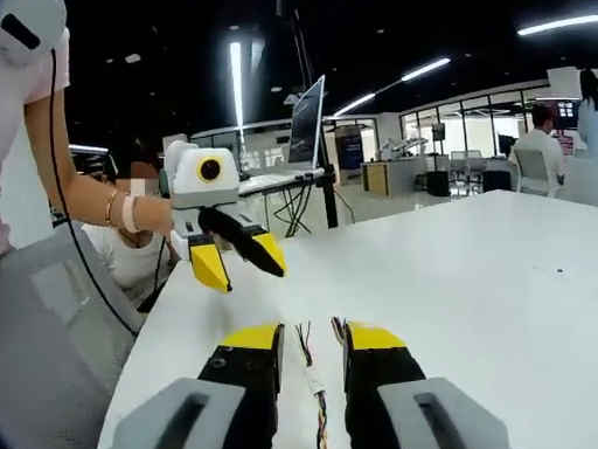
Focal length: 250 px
real distance the surface at 352,263 to the surface at 272,82: 172 inches
the surface at 352,263 minus the surface at 120,352 depth: 8 inches
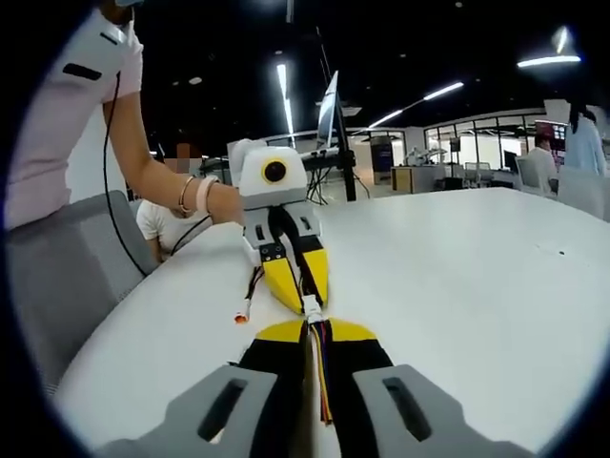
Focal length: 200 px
real distance the surface at 355,136 to the surface at 428,304: 227 inches
the surface at 355,136 minus the surface at 428,304 depth: 195 inches
